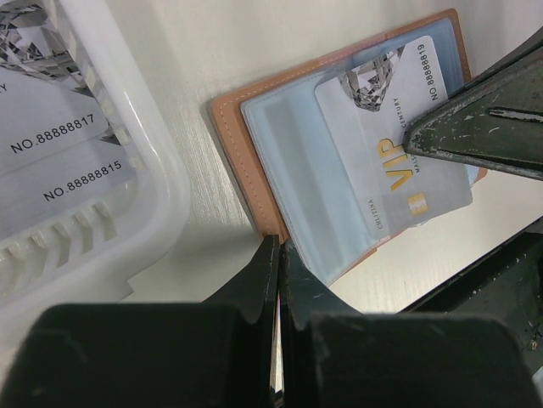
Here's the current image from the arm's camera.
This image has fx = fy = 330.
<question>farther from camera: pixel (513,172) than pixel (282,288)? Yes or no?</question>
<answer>yes</answer>
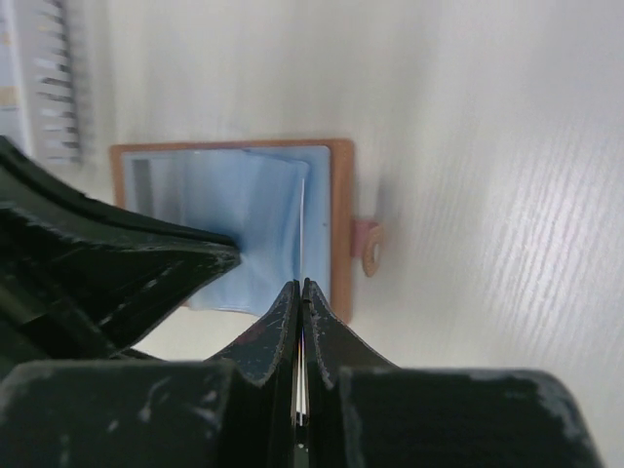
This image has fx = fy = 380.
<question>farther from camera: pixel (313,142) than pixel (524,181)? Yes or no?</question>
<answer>yes</answer>
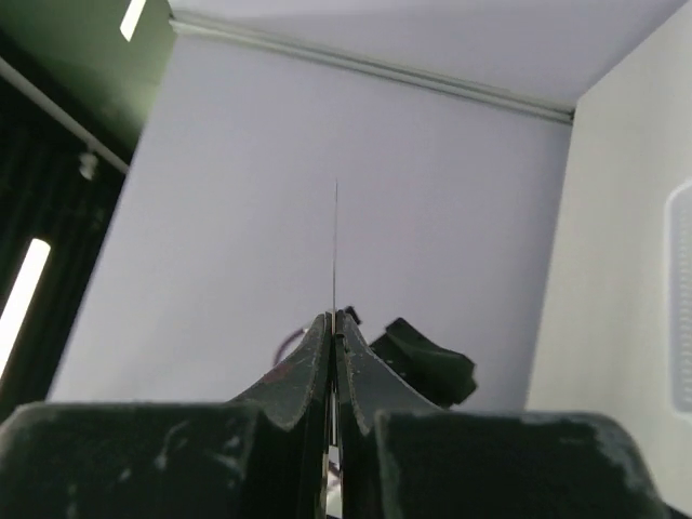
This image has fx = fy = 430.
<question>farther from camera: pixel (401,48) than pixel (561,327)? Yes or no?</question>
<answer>yes</answer>
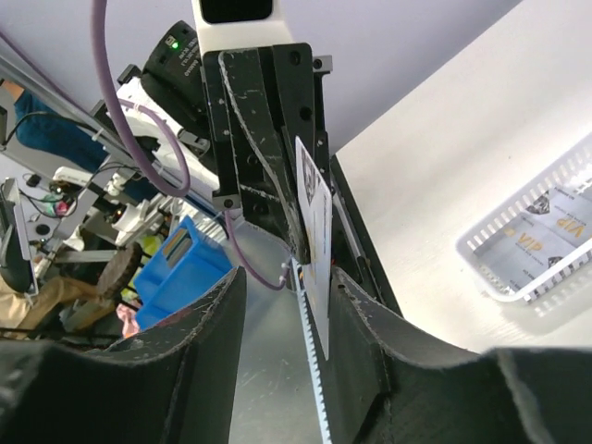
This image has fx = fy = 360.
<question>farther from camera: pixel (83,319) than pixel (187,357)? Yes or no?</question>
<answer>yes</answer>
